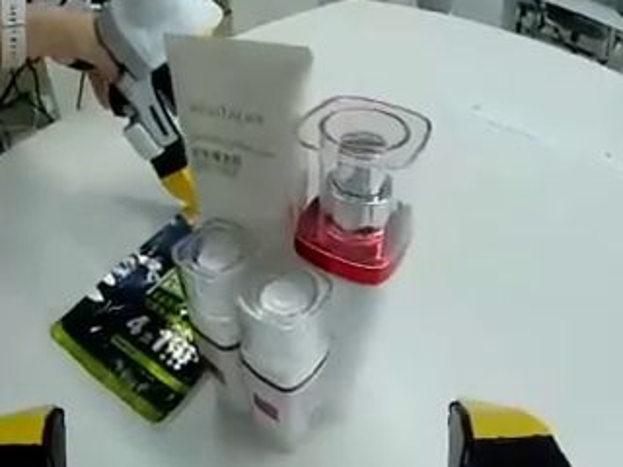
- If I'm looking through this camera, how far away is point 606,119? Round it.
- Estimated at 21 inches.
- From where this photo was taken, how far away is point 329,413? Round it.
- About 9 inches from the camera.
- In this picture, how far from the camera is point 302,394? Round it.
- Point 302,394 sits about 6 inches away.
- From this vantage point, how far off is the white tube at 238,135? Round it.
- Maybe 5 inches.
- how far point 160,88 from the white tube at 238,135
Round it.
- approx 9 inches
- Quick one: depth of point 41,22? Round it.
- Approximately 9 inches.
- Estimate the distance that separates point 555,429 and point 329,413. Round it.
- Just about 6 inches.
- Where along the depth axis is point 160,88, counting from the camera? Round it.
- The depth is 13 inches.
